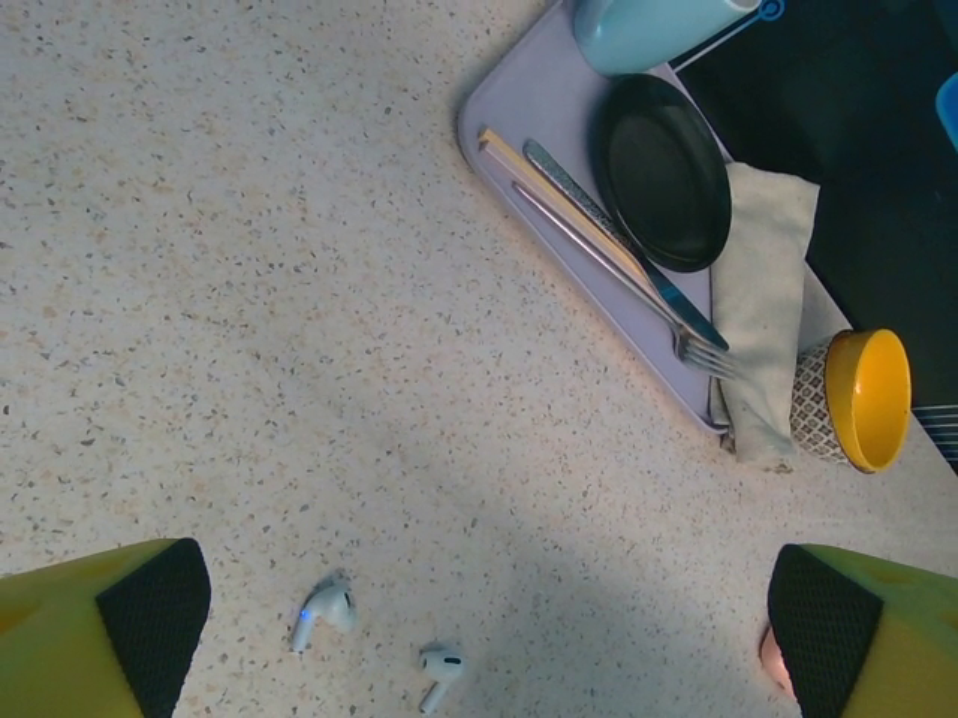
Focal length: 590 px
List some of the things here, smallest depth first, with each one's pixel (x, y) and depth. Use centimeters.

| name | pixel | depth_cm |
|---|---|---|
| white wireless earbud | [333, 603] | 26.3 |
| white wireless earbud | [442, 666] | 29.3 |
| wooden chopstick | [521, 171] | 36.4 |
| lavender tray | [544, 90] | 38.9 |
| light blue cup | [615, 38] | 39.2 |
| silver fork | [690, 350] | 43.1 |
| black oval dish | [660, 171] | 43.7 |
| pink object | [773, 663] | 43.8 |
| beige cloth napkin | [758, 278] | 46.9 |
| yellow bowl | [867, 374] | 48.3 |

